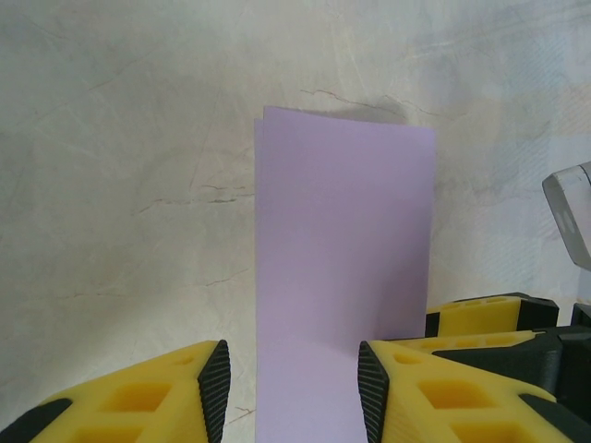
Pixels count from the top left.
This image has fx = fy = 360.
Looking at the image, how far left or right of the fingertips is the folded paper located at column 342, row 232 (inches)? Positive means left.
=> -0.9
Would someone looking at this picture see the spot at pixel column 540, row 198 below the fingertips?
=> no
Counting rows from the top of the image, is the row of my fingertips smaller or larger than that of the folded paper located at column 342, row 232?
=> larger
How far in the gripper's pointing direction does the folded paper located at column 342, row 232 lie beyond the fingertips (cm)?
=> 7.5
